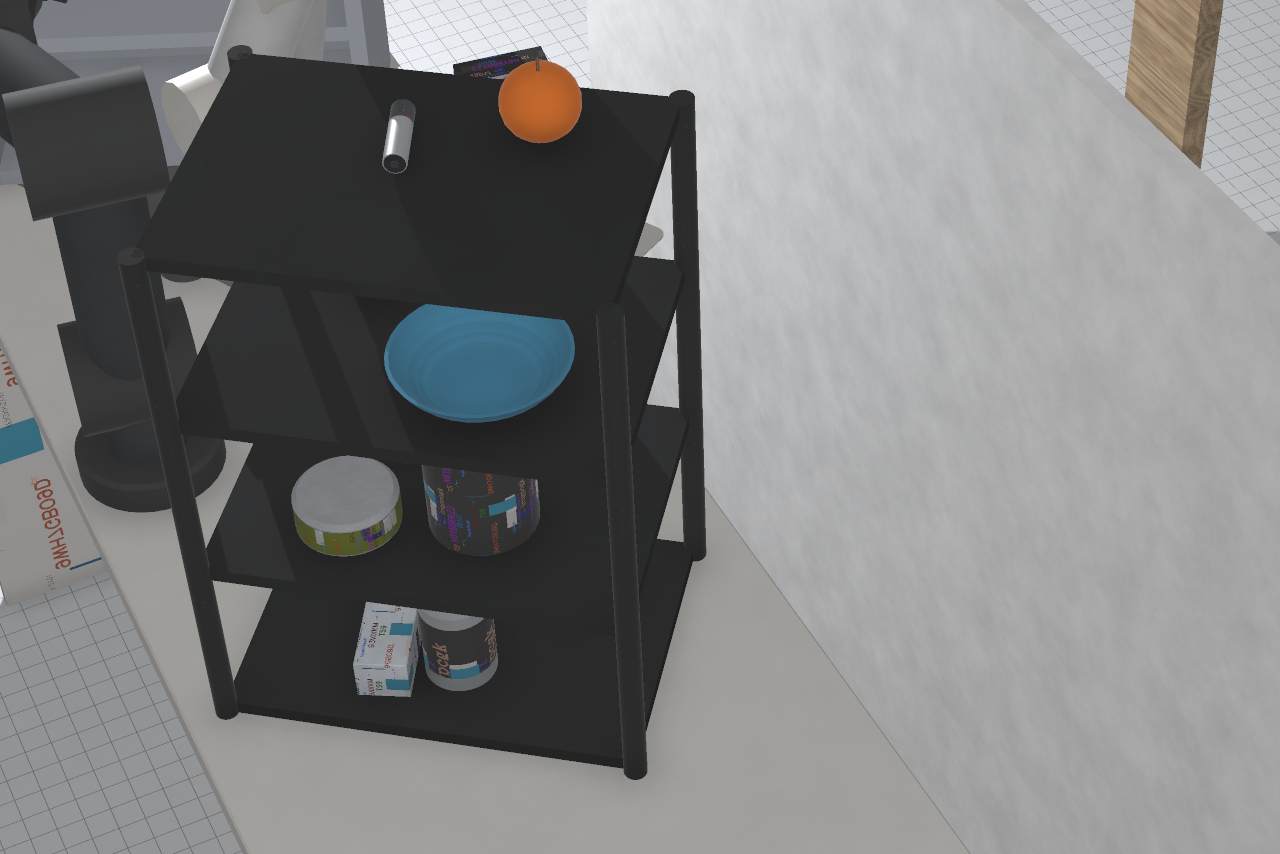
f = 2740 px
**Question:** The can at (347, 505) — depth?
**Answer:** 2.13m

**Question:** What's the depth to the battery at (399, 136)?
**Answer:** 1.98m

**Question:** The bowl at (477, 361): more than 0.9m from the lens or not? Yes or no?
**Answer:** yes

